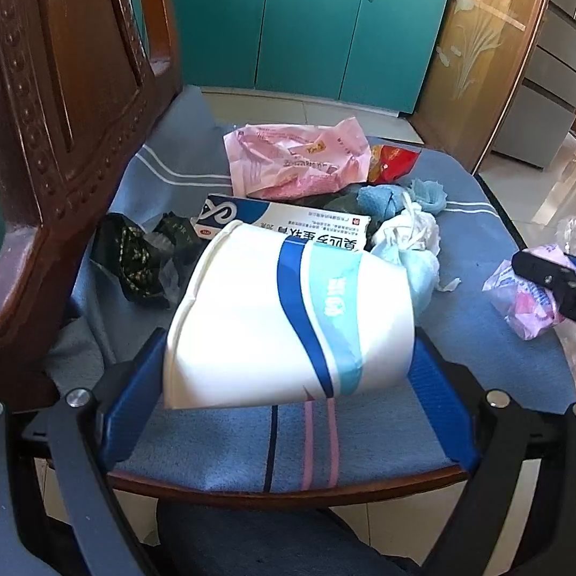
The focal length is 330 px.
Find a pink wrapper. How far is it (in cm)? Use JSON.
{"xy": [274, 161], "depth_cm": 29.9}
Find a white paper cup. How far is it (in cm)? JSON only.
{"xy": [278, 319], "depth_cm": 10.8}
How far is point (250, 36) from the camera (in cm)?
128.5
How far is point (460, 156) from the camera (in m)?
1.214
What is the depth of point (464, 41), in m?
1.102
